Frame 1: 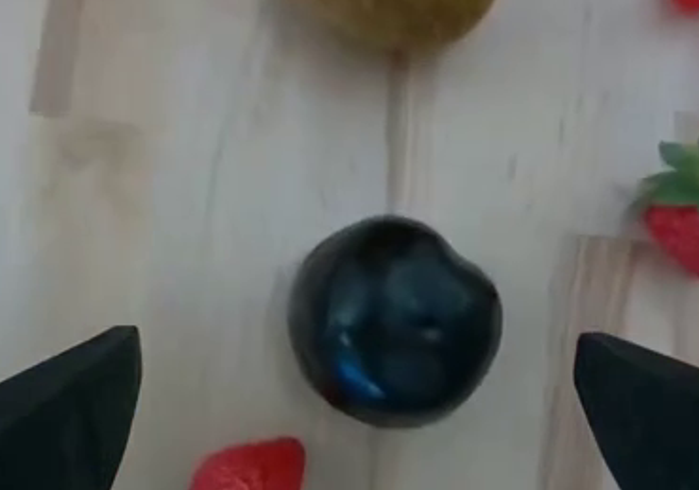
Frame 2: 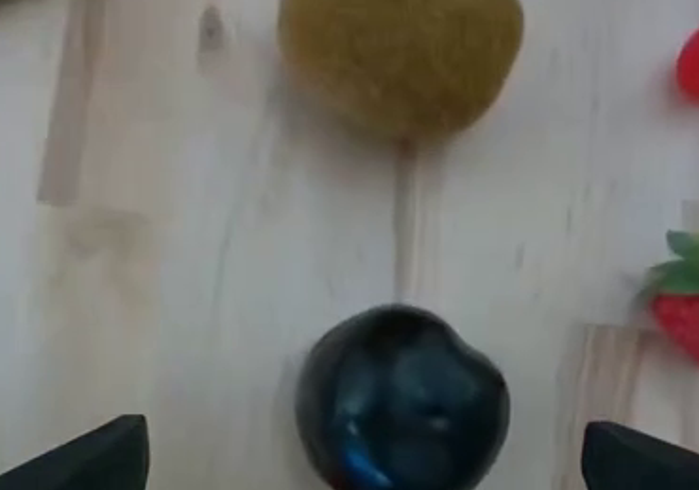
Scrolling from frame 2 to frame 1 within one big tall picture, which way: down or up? down
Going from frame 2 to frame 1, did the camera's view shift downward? yes
